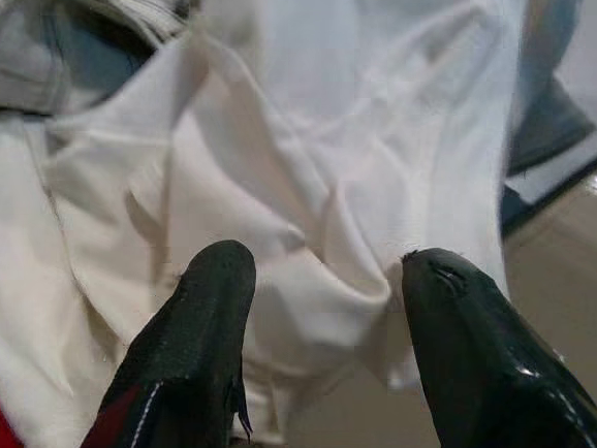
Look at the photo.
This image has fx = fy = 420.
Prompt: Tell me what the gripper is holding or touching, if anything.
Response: The gripper's fingers are open around a bunched pale cloth, and it isn't clear whether they are touching it.

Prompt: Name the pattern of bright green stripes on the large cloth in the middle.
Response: No green stripes; it's plain white.

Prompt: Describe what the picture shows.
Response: Two dark gripper fingers reach toward crumpled white or cream fabric, with bluish-grey fabric behind it and a smooth greyish-brown surface at the lower right.

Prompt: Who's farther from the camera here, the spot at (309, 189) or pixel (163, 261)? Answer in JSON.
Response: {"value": "pixel (163, 261)"}

